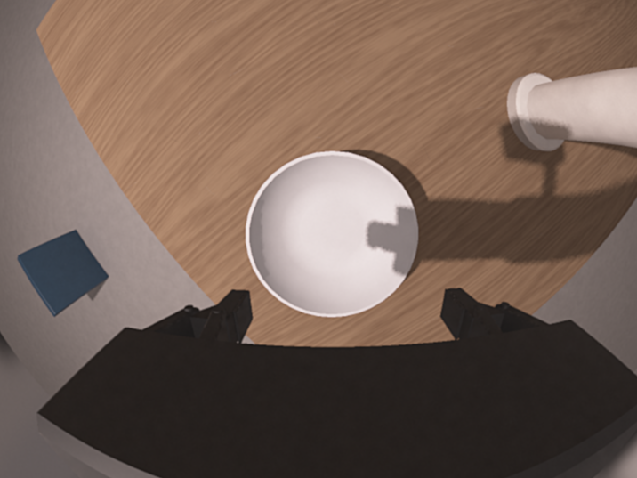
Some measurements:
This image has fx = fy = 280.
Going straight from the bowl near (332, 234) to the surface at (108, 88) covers 32.5 cm.
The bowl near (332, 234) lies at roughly 27.4 cm from the camera.
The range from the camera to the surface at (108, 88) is 23.2 cm.
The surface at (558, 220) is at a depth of 26.3 cm.
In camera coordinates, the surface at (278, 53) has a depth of 22.5 cm.
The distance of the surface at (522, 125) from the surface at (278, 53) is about 26.0 cm.
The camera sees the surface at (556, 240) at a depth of 27.1 cm.
